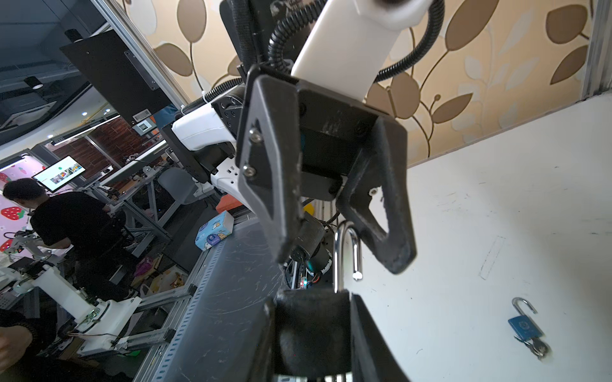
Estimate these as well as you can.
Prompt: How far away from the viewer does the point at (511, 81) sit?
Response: ~22.5 in

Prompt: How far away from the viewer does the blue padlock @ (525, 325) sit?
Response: ~11.6 in

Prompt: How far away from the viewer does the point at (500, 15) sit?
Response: ~19.7 in

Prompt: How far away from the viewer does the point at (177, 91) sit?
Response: ~24.9 in

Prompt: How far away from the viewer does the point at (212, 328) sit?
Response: ~21.9 in

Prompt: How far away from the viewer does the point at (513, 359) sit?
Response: ~11.2 in

